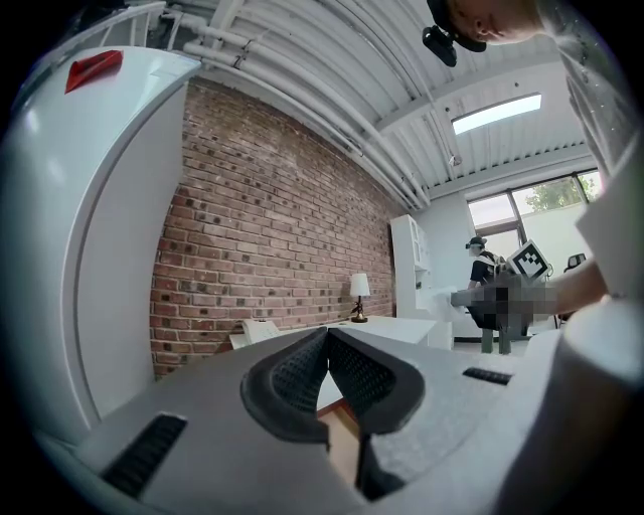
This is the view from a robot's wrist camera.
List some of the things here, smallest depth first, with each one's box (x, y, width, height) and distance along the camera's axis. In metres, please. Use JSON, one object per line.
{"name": "table lamp", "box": [350, 274, 20, 49], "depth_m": 1.128}
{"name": "white cabinet", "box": [396, 215, 34, 56], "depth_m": 1.860}

